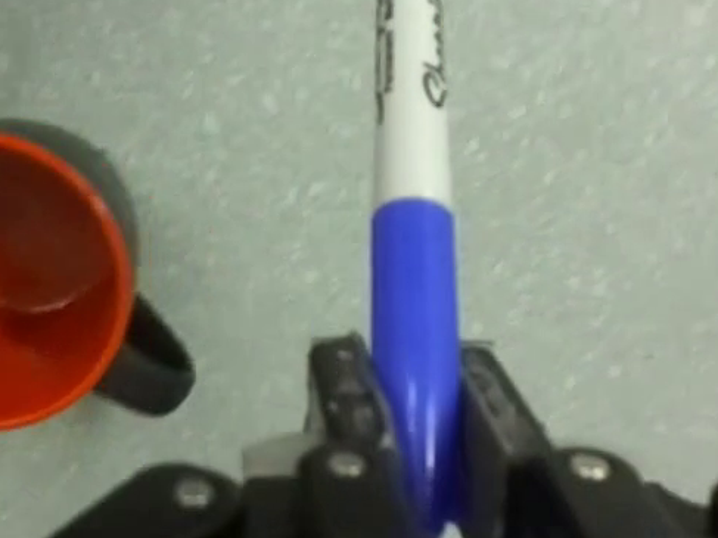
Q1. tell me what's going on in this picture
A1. a black gripper is holding a blue and white marker over a pale, speckled surface. off to the left there's a dark mug with a red-orange inside, partly cut off by the edge of the photo.

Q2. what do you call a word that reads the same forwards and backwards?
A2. a palindrome

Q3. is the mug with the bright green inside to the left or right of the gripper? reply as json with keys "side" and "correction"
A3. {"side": "left", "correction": "the inside of the mug is red-orange, not green"}

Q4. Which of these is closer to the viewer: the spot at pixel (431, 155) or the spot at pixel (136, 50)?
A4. spot at pixel (431, 155)

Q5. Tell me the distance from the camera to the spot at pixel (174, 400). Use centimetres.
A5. 33.4

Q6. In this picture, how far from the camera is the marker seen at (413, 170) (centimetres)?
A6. 17.8

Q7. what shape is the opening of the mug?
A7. the opening of the mug is round.

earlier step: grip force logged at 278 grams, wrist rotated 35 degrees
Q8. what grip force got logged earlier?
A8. the grip force was logged at 278 grams.

